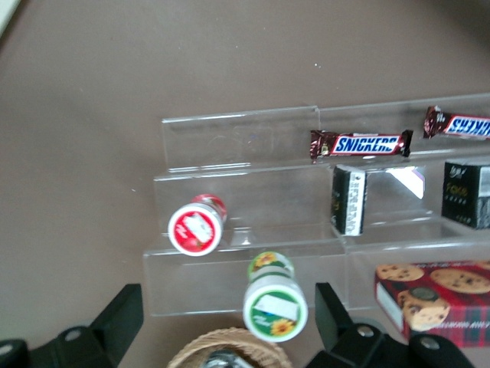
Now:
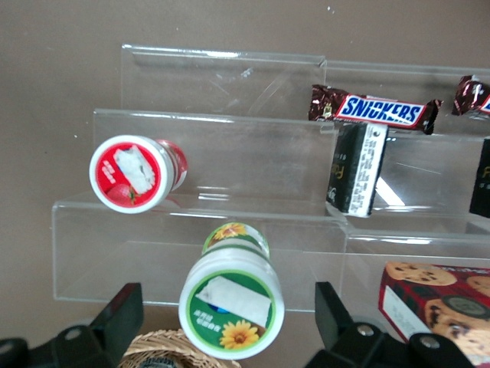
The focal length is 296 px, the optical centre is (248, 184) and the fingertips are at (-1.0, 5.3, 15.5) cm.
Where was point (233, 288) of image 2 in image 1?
[274, 301]
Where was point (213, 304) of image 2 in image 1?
[264, 311]
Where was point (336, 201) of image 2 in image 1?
[337, 225]
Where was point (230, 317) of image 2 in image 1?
[275, 317]
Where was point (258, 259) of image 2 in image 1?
[287, 280]
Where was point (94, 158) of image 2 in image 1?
[171, 223]
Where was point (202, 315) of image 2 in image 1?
[258, 318]
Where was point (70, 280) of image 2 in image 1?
[161, 302]
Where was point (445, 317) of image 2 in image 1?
[408, 302]
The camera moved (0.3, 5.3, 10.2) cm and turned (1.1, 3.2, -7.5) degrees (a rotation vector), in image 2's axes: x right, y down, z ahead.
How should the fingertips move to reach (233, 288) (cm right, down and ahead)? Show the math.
Same point in image 1: (274, 301)
Lens distortion: small
Without the rotation = (274, 301) rotated by (-1.1, -3.2, 7.5) degrees = (242, 309)
Disparity in y = 309 - 288 = 21 px
Pixels from centre = 309 - 184 = 125 px
Depth = (focal length * move down - pixels from centre * move ahead) / disparity = (296 * 5.3 - 125 * 10.2) / 21 = (1568.8 - 1275) / 21 = 293.8 / 21 = 14.0 cm
Right of the camera = (x - centre x) * depth / focal length = (233 - 248) * 14.0 / 296 = -0.7 cm
Down from the camera = (y - centre y) * depth / focal length = (288 - 184) * 14.0 / 296 = 4.9 cm
Offset = (right, down, depth) - fingertips = (-0.7, 4.9, 14.0) - (-1.0, 5.3, 15.5) = (0.3, -0.4, -1.5) cm
Between the fingers? yes
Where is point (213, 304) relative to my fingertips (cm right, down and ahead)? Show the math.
Same point in image 1: (264, 311)
Lens distortion: small, but the point shifts too little to triangulate reliably
Depth: about 14.7 cm
Right of the camera = (x - centre x) * depth / focal length = (213 - 248) * 14.7 / 296 = -1.7 cm
Down from the camera = (y - centre y) * depth / focal length = (304 - 184) * 14.7 / 296 = 6.0 cm
Offset = (right, down, depth) - fingertips = (-1.7, 6.0, 14.7) - (-1.0, 5.3, 15.5) = (-0.7, 0.7, -0.8) cm
Between the fingers? yes
